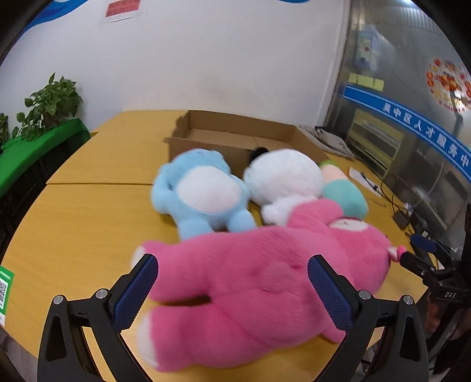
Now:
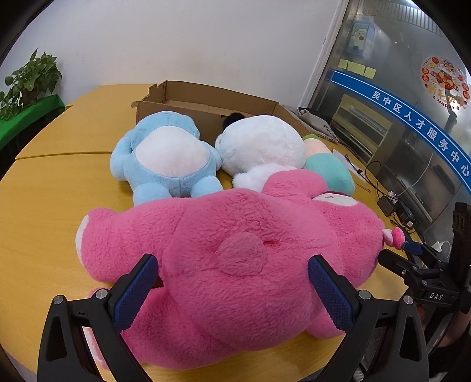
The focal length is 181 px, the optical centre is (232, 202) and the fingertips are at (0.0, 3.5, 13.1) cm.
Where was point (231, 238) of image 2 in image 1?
[268, 266]
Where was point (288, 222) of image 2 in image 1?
[309, 250]
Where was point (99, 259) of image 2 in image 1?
[161, 285]
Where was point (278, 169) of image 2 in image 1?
[300, 200]
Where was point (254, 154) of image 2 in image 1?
[279, 188]
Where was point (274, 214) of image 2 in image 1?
[298, 246]
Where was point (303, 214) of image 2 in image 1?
[321, 241]
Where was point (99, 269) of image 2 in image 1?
[163, 292]
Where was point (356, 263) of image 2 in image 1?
[364, 278]
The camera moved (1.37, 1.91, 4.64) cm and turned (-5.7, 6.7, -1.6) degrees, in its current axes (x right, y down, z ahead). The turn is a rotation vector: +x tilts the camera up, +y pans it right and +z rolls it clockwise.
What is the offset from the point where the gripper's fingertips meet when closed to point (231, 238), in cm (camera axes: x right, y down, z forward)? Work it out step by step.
Same point in image 1: (268, 266)
Lens distortion: too large to triangulate
Estimated depth: about 10.8 cm
Right of the camera = (x - centre x) * depth / focal length = (231 - 232) * 10.8 / 181 = -0.1 cm
Down from the camera = (y - centre y) * depth / focal length = (238 - 202) * 10.8 / 181 = 2.1 cm
Offset = (right, down, depth) - fingertips = (-0.1, 2.1, 10.8) - (0.0, 3.5, 13.1) = (-0.1, -1.4, -2.3) cm
Would closing now pinch that exact spot? no
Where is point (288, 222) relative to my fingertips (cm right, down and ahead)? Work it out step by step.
Same point in image 1: (309, 250)
Lens distortion: too large to triangulate
Estimated depth: about 12.4 cm
Right of the camera: about 4.0 cm
Down from the camera: about 1.4 cm
Offset = (right, down, depth) - fingertips = (4.0, 1.4, 12.4) - (0.0, 3.5, 13.1) = (4.0, -2.1, -0.7) cm
Would closing now pinch that exact spot? no
